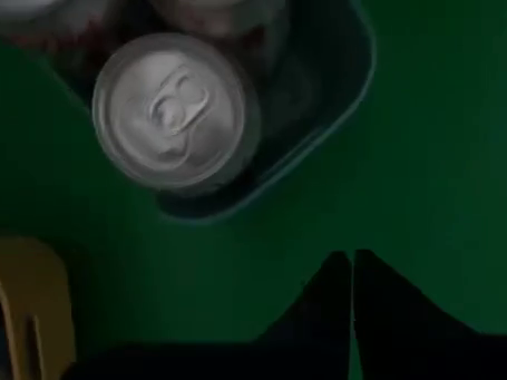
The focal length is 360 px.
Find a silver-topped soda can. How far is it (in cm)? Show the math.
Location: (175, 100)
Edges: (134, 180), (218, 50)
Apparent span = sqrt((218 - 134)**2 + (180 - 50)**2) = 155 px
Physical span ~ 6.2 cm
Depth = focal length * physical span / apparent span = 360 * 6.2 / 155 = 14.4 cm
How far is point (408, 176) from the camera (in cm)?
28.1
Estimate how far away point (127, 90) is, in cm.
13.9
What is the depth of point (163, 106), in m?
0.140
